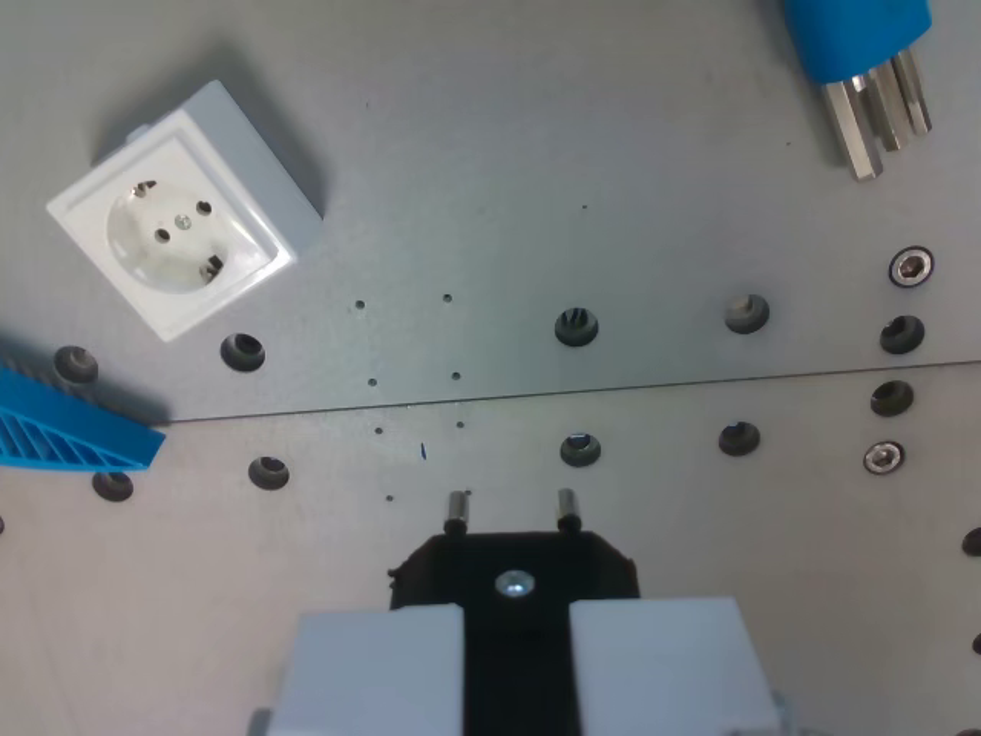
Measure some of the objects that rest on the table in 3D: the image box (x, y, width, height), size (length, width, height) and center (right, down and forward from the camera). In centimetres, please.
1. white power socket: [48, 81, 274, 259]; [6.2, 6.0, 5.0]; [-10.4, -5.6, 33.8] cm

